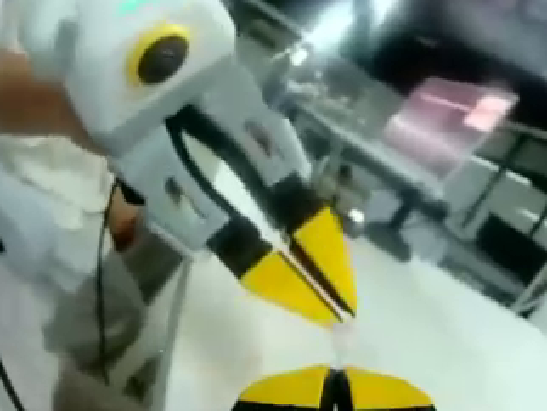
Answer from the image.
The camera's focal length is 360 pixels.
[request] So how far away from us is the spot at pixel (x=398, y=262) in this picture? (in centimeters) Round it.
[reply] 57 centimeters
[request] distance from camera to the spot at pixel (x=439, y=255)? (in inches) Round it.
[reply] 85 inches
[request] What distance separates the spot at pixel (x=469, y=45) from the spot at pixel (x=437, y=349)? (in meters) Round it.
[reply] 0.65 meters
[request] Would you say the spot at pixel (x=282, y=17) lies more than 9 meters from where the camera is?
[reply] nope
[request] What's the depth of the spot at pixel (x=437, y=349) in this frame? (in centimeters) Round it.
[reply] 32 centimeters
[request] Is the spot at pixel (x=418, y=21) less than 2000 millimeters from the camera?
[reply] yep
